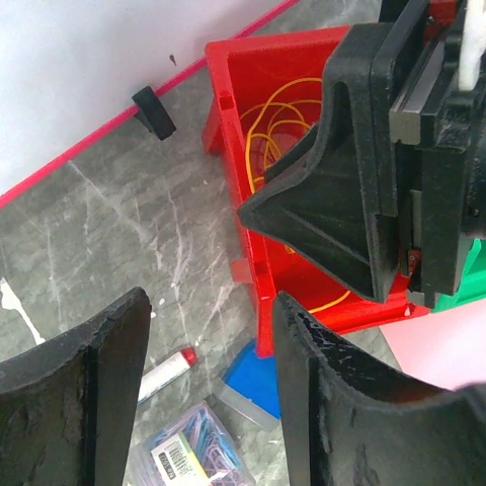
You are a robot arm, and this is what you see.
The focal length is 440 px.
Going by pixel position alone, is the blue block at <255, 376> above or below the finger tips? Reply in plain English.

The blue block at <255, 376> appears below the finger tips in the photo.

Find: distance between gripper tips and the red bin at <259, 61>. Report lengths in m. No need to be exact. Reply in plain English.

The gap from the gripper tips to the red bin at <259, 61> is around 0.16 metres.

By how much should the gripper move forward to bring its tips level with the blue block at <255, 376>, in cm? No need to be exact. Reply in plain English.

Looking down the gripper's axis, the fingertips are behind the blue block at <255, 376> by 3 centimetres.

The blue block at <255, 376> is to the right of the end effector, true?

Yes.

